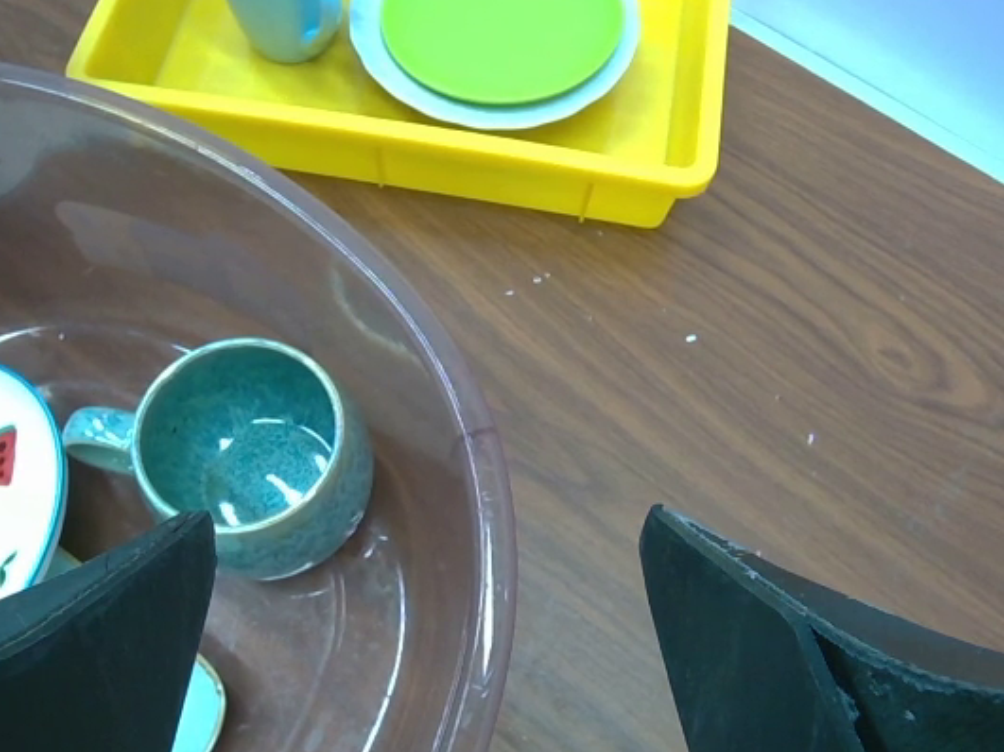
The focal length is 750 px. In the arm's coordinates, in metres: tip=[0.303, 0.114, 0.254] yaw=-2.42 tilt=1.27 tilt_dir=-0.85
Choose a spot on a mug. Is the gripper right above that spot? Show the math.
Mug: pixel (242, 433)
Where the gripper would land: (432, 654)
Gap right in the picture ~ -0.100 m
Gap up in the picture ~ 0.112 m
Picture right, in the arm's axes = (cos(yaw), sin(yaw)) = (cos(-2.42), sin(-2.42)) = (-0.751, -0.661)
Picture up, in the arm's axes = (-sin(yaw), cos(yaw)) = (0.661, -0.751)
Move = gap right * picture right + gap up * picture up = -0.100 * (-0.751, -0.661) + 0.112 * (0.661, -0.751) = (0.149, -0.018) m
New position = tip + move = (0.303, 0.114) + (0.149, -0.018) = (0.452, 0.096) m
Distance to move = sqrt(0.149**2 + (-0.018)**2) = 0.150 m
Lined up (within 0.02 m)? 0.150 >= 0.02, so no
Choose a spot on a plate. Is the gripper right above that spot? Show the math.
Plate: pixel (503, 38)
Where the gripper would land: (432, 654)
Gap right in the picture ~ 0.045 m
Gap up in the picture ~ 0.364 m
Picture right, in the arm's axes = (cos(yaw), sin(yaw)) = (cos(-2.42), sin(-2.42)) = (-0.751, -0.661)
Picture up, in the arm's axes = (-sin(yaw), cos(yaw)) = (0.661, -0.751)
Move = gap right * picture right + gap up * picture up = 0.045 * (-0.751, -0.661) + 0.364 * (0.661, -0.751) = (0.207, -0.303) m
New position = tip + move = (0.303, 0.114) + (0.207, -0.303) = (0.510, -0.189) m
Distance to move = sqrt(0.207**2 + (-0.303)**2) = 0.367 m
Lined up (within 0.02 m)? 0.367 >= 0.02, so no
